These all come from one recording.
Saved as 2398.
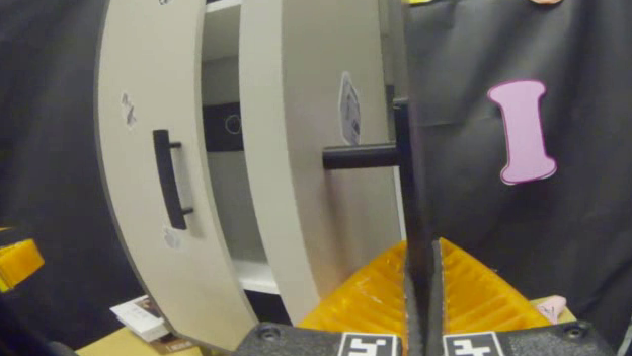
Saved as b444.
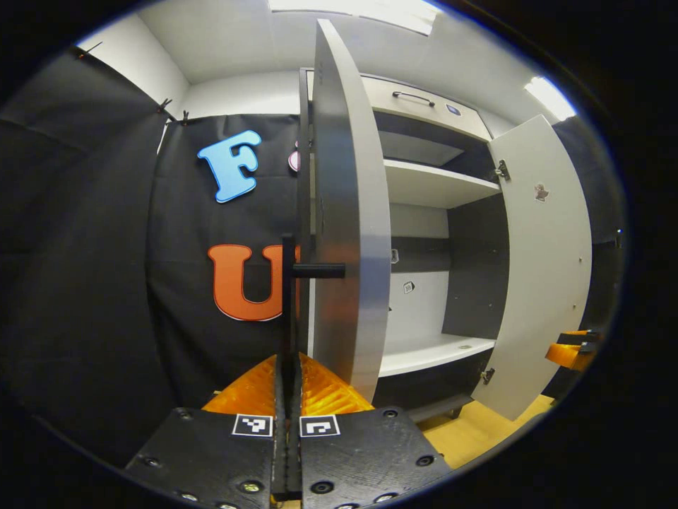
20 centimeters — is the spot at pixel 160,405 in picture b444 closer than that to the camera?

no

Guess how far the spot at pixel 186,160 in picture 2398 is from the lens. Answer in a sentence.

Seen from the camera, the spot at pixel 186,160 in picture 2398 lies at a depth of 21.1 centimeters.

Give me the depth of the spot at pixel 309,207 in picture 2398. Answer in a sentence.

The distance between the lens and the spot at pixel 309,207 in picture 2398 is 12.1 centimeters.

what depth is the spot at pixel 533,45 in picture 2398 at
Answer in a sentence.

The spot at pixel 533,45 in picture 2398 sits 36.0 centimeters from the camera.

